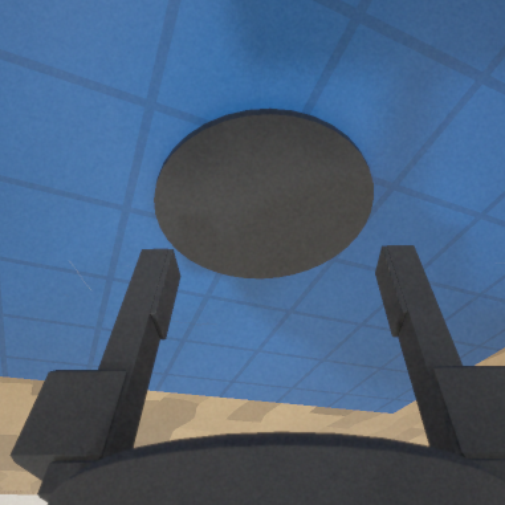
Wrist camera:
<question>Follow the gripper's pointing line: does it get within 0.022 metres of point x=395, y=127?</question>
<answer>No</answer>
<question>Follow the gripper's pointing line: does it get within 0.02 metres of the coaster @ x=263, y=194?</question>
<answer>Yes</answer>
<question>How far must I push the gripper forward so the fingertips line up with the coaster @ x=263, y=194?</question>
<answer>0.029 metres</answer>
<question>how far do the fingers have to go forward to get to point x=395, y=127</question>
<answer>0.036 metres</answer>
